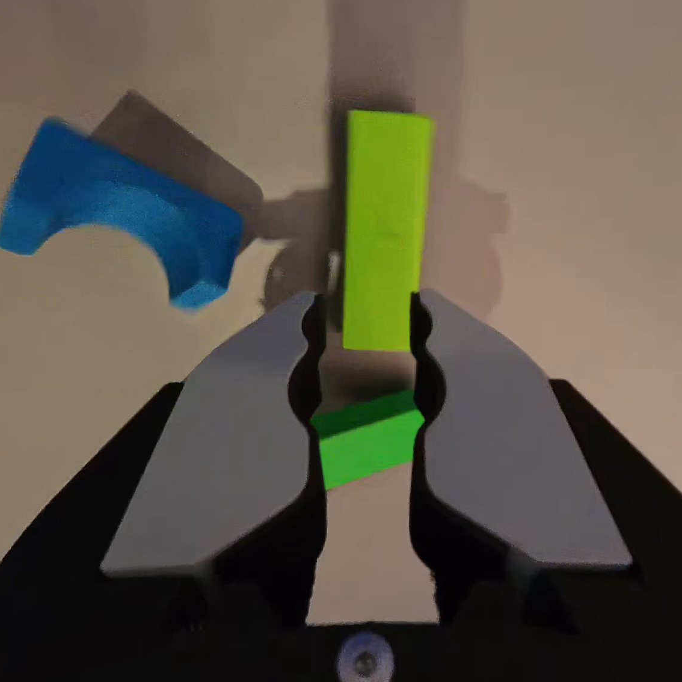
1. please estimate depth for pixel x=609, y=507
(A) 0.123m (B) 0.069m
B
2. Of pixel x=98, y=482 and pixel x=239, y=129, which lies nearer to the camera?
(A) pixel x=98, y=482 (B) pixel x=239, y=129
A
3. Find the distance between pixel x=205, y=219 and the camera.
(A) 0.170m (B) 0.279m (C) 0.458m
A
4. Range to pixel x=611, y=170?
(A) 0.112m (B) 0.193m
B
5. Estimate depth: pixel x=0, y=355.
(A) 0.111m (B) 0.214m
B
